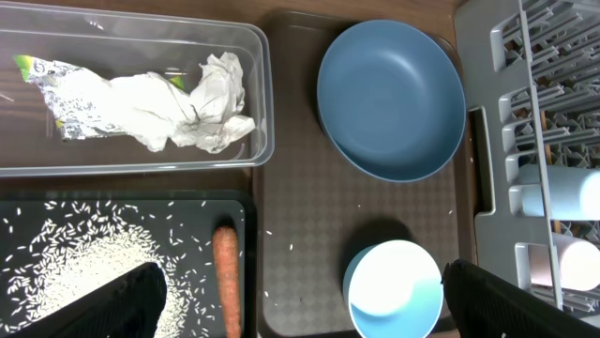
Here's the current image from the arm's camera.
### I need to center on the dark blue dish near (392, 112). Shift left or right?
right

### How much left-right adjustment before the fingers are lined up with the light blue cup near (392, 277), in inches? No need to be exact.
right: 5 inches

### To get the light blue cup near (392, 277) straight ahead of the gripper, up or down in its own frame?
down

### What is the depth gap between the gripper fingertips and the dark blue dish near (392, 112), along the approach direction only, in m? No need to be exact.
0.34 meters

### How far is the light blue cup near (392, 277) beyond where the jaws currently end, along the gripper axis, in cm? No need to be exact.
22 centimeters

